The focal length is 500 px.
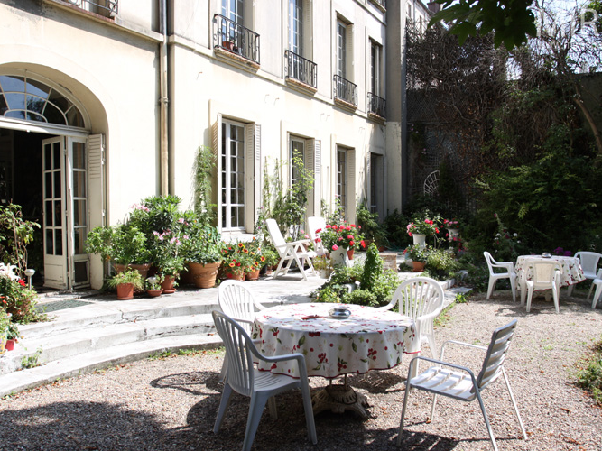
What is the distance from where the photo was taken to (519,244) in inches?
385

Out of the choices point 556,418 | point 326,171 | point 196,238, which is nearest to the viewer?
point 556,418

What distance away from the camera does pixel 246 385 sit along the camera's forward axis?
2.97 m

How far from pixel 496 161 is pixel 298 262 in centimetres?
746

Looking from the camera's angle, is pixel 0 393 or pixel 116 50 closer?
pixel 0 393

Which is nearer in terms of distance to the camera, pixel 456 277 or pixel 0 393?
pixel 0 393

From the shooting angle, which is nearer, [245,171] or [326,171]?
[245,171]

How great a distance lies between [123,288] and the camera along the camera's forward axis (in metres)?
6.05

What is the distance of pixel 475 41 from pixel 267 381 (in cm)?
1266

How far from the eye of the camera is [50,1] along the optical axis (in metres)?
5.61

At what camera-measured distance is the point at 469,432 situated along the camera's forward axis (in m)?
3.24

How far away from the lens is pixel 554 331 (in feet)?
19.2

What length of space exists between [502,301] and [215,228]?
456 cm

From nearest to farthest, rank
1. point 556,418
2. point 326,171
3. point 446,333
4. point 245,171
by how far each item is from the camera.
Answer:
point 556,418
point 446,333
point 245,171
point 326,171

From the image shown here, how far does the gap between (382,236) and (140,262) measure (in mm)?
7323

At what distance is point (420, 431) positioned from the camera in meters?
3.25

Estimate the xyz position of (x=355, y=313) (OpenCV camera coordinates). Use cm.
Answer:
(40, 66, 373)

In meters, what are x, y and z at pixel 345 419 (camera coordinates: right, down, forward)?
(0.30, 1.32, 3.41)

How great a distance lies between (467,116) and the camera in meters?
13.5

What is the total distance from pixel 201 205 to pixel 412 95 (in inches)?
357

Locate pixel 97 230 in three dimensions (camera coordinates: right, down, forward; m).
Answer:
(-2.53, 0.06, 6.33)

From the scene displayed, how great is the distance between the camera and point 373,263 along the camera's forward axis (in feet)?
21.2

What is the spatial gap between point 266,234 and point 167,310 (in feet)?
11.5
